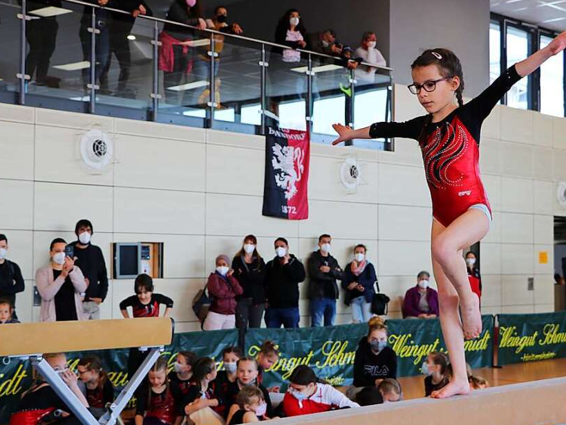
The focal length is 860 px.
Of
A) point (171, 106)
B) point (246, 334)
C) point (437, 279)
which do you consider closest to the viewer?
point (437, 279)

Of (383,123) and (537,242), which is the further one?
(537,242)

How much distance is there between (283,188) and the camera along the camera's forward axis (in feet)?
48.3

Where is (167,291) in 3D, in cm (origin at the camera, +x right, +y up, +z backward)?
(-178, -122, -1318)

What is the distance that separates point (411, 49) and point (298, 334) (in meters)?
7.94

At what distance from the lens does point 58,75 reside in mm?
11579

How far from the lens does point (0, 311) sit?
998 cm

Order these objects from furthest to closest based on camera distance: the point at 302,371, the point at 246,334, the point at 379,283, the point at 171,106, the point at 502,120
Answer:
the point at 502,120 → the point at 379,283 → the point at 171,106 → the point at 246,334 → the point at 302,371

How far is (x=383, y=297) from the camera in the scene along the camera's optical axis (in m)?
15.2

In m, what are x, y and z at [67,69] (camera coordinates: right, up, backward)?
(-2.93, 1.94, -11.62)

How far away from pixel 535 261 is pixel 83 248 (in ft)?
39.9

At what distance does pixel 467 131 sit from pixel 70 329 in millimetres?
3593

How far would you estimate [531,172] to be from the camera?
2004cm

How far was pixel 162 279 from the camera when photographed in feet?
43.0

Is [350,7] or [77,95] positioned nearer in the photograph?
[77,95]

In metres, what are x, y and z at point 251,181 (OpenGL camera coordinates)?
(-0.52, 0.53, -14.40)

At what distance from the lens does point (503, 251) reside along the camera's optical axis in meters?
19.3

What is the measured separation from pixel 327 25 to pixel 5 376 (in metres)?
11.1

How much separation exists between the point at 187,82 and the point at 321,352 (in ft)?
14.8

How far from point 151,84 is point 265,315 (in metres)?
4.01

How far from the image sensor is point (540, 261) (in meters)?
20.2

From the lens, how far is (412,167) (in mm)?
17263

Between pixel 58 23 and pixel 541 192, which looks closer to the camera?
pixel 58 23
